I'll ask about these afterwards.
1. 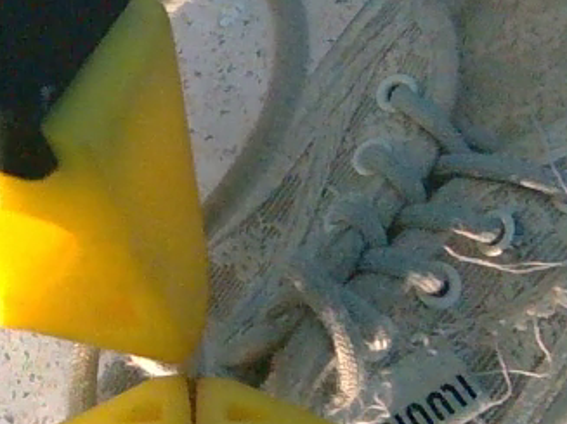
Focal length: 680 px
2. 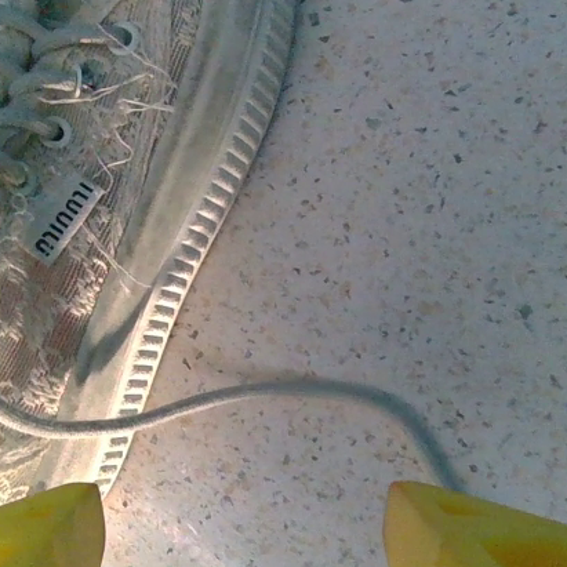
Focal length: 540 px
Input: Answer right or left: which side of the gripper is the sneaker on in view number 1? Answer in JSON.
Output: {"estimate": "right"}
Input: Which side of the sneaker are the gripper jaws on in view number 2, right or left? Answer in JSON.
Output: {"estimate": "right"}
